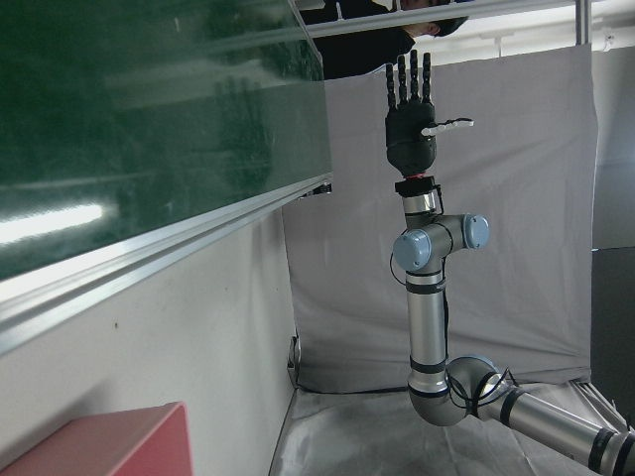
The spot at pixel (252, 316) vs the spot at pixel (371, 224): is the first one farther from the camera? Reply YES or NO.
NO
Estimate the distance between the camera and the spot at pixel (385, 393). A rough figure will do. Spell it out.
One hundred forty-three centimetres
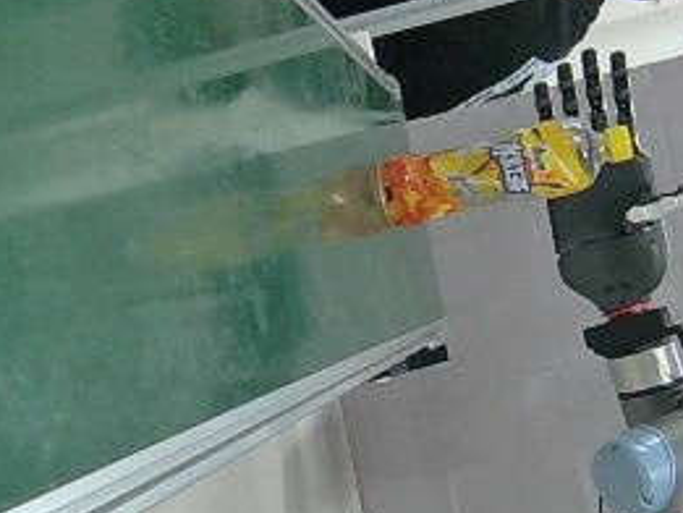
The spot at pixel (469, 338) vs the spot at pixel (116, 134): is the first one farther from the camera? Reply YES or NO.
YES
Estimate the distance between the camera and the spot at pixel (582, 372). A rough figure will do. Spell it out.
One hundred sixty-three centimetres
